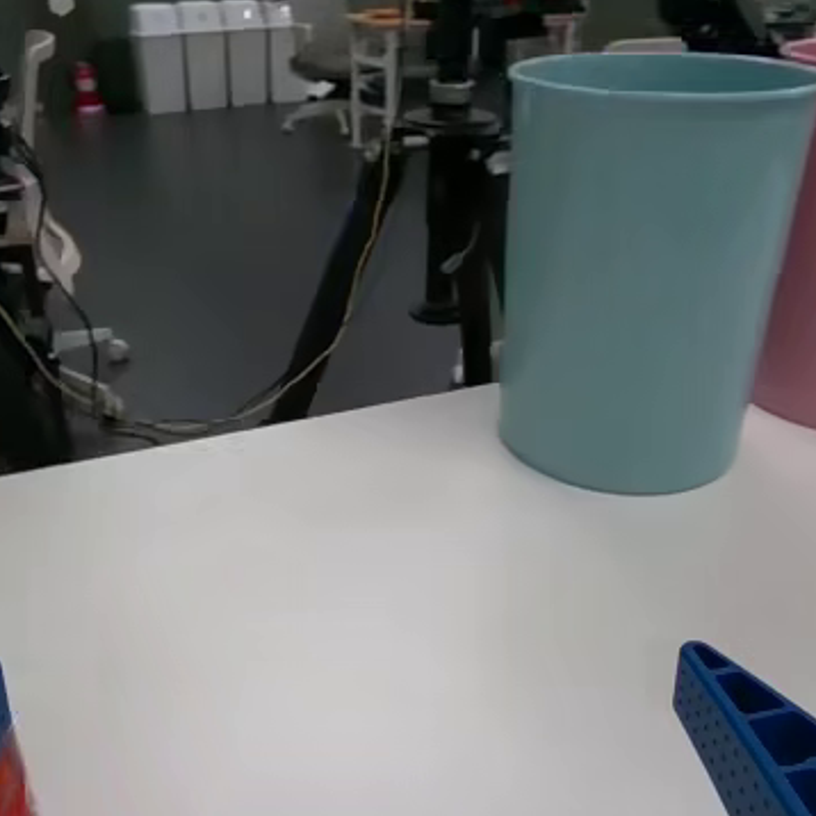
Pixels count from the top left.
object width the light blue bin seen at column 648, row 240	142 millimetres.
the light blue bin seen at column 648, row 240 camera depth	440 millimetres.
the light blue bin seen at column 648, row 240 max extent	264 millimetres.
